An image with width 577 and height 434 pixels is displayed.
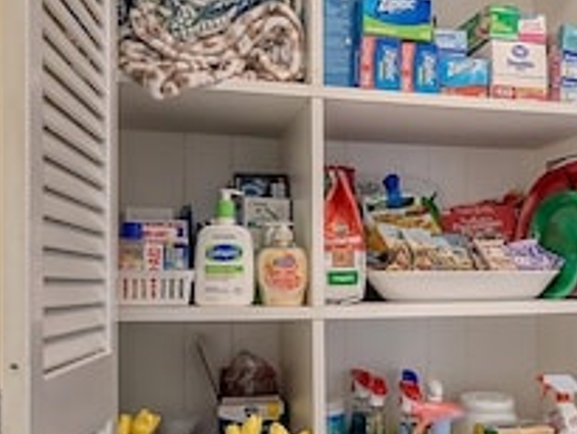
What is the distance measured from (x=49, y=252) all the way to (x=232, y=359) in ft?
2.50

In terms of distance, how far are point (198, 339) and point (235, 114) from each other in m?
0.46

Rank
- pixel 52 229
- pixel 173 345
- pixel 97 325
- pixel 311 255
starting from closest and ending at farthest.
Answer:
pixel 52 229
pixel 97 325
pixel 311 255
pixel 173 345

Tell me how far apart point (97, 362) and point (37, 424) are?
0.26m

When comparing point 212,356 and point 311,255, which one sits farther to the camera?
point 212,356

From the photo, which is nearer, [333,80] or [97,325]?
[97,325]

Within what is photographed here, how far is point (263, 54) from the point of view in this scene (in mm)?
1246

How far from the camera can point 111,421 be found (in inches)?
42.8

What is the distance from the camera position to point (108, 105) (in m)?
1.12

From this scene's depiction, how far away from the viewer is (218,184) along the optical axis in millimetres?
1552

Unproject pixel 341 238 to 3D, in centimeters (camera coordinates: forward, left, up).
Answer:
(129, -10, -4)

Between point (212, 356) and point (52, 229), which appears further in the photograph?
point (212, 356)

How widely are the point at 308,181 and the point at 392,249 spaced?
222 millimetres

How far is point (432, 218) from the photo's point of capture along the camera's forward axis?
1.46 meters

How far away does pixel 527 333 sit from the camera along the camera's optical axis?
162cm

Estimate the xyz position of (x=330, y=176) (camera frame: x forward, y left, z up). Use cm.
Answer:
(141, -9, 7)

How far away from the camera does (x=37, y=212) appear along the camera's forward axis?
0.73m

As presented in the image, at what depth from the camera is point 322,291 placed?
1.22m

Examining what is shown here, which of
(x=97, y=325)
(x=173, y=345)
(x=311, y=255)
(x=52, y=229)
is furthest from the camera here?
(x=173, y=345)

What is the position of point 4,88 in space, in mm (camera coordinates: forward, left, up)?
(705, 236, 107)

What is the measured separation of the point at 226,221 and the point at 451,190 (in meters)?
0.60

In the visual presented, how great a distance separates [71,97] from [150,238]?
381 mm

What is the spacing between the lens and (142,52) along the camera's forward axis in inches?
48.0
